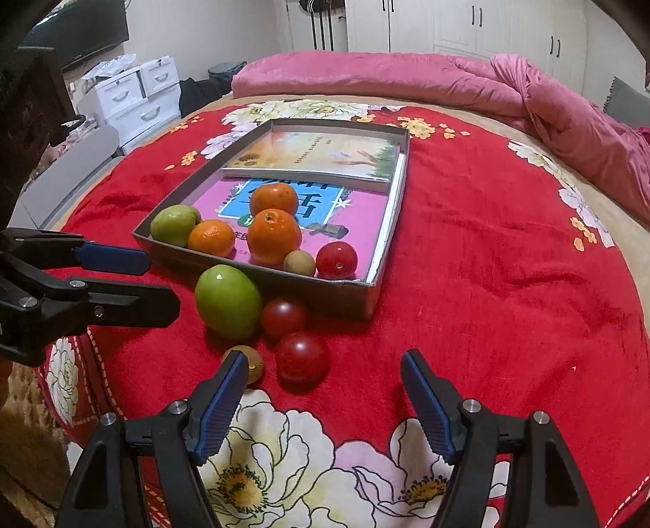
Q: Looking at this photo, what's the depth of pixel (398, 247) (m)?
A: 0.204
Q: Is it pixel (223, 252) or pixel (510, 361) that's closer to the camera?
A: pixel (510, 361)
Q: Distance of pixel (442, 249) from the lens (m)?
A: 0.200
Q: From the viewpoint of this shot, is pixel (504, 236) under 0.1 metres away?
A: no
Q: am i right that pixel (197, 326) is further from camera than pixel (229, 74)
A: no
